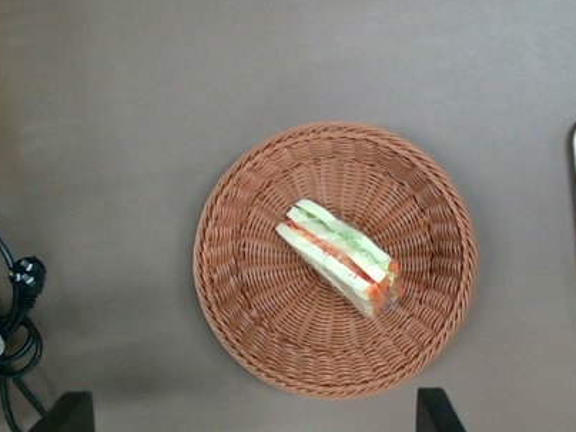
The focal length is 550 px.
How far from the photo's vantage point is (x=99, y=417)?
2.194 ft

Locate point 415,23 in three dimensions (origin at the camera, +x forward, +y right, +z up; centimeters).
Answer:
(58.9, 13.8, 20.8)

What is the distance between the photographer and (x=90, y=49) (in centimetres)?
61.2

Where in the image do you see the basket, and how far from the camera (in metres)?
[244, 305], 0.620 metres

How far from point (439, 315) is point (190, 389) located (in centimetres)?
30.2

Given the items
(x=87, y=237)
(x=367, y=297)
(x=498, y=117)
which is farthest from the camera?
(x=87, y=237)

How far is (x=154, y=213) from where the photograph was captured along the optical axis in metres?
0.63

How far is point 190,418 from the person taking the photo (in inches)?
26.11

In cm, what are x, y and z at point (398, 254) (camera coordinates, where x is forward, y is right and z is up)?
(60.9, 12.3, -4.3)

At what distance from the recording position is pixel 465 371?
638 mm

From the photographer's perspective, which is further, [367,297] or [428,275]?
[428,275]

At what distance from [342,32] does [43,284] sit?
438mm

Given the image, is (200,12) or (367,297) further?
(200,12)

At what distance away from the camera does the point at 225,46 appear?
604mm

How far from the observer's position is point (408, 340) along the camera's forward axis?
602mm

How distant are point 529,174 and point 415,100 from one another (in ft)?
0.51

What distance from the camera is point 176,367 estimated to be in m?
0.66

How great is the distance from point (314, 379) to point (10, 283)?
364 millimetres
